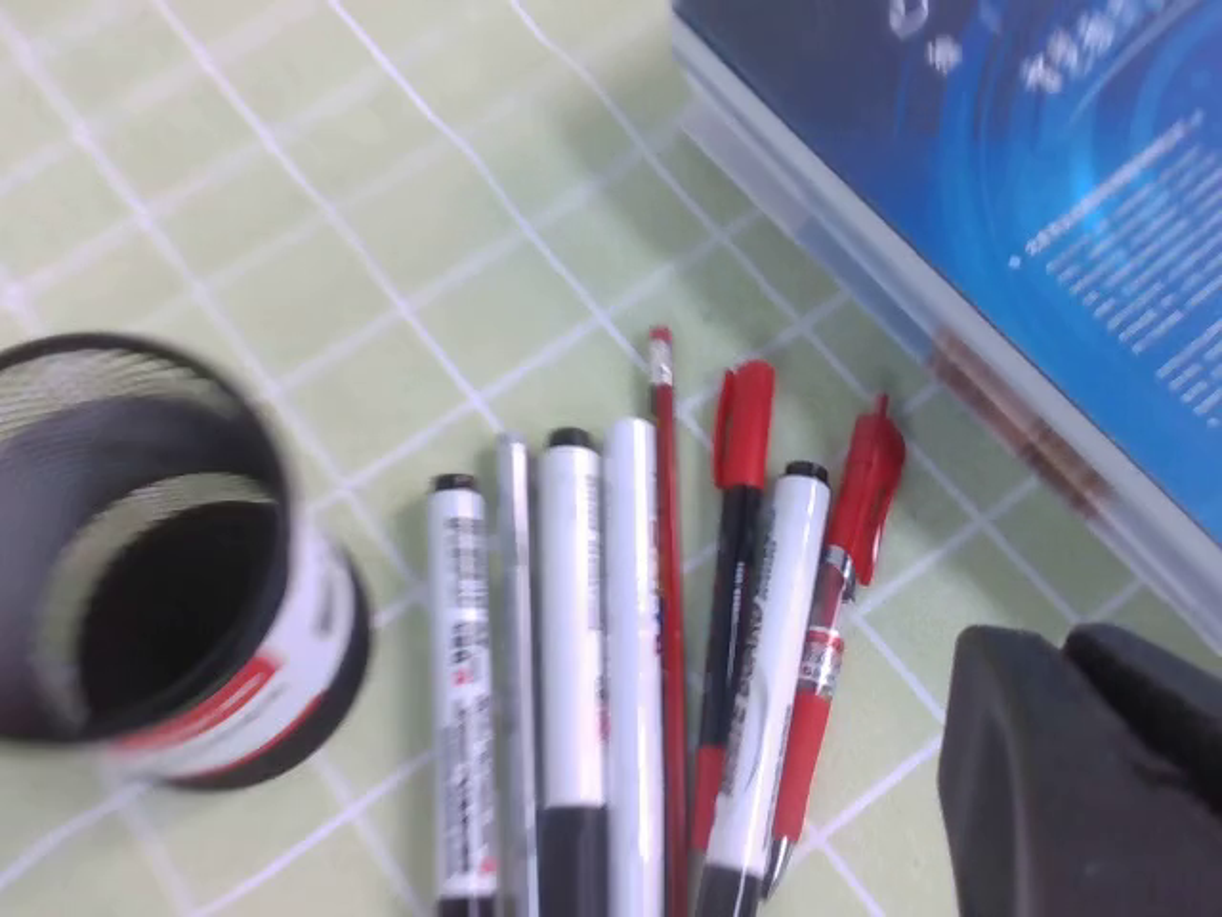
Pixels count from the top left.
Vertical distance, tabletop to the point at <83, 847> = 0.0 cm
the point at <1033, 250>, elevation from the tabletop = 6.6 cm
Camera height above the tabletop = 32.4 cm
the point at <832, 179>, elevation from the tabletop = 5.1 cm
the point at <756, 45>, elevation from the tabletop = 5.5 cm
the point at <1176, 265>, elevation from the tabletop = 7.1 cm
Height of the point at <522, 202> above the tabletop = 0.0 cm
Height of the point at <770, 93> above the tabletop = 5.5 cm
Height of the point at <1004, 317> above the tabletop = 5.9 cm
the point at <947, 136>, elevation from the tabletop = 6.8 cm
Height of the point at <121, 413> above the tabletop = 7.3 cm
